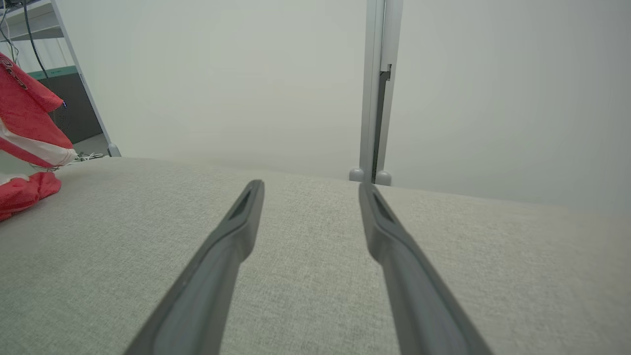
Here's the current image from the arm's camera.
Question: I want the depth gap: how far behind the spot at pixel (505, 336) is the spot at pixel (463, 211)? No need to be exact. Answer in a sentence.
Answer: The additional distance from the camera to the spot at pixel (463, 211), beyond the spot at pixel (505, 336), is 132 millimeters.

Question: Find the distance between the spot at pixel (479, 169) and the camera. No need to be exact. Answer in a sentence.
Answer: Judging by eye, the spot at pixel (479, 169) is 540 millimeters from the camera.

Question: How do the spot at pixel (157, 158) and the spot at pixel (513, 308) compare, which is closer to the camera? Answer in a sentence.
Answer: The nearer to the camera, of the spot at pixel (157, 158) and the spot at pixel (513, 308), is the spot at pixel (513, 308).

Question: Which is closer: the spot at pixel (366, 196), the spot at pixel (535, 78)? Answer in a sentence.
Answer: Weighing the spot at pixel (366, 196) against the spot at pixel (535, 78) for camera distance, the nearer is the spot at pixel (366, 196).

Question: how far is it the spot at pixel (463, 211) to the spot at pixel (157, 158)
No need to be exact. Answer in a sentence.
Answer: A string stretched from the spot at pixel (463, 211) to the spot at pixel (157, 158) would measure 974 millimeters.

